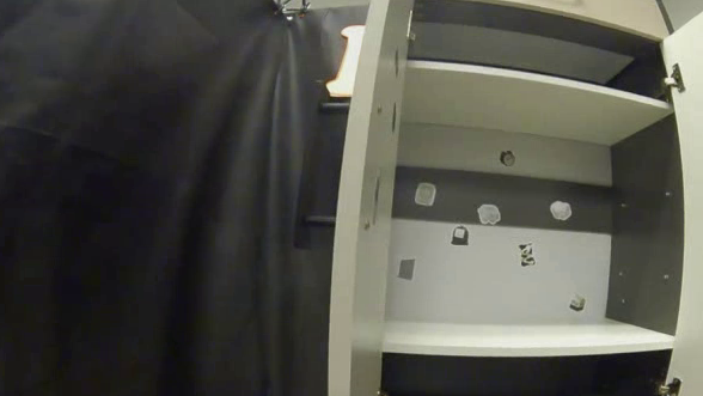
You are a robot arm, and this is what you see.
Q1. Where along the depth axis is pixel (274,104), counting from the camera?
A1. 1000 mm

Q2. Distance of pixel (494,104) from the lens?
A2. 606 mm

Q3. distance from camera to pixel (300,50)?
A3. 1047 mm

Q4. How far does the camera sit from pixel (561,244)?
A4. 653 mm

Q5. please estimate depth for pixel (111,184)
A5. 530 mm

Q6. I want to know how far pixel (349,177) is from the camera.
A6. 227 mm

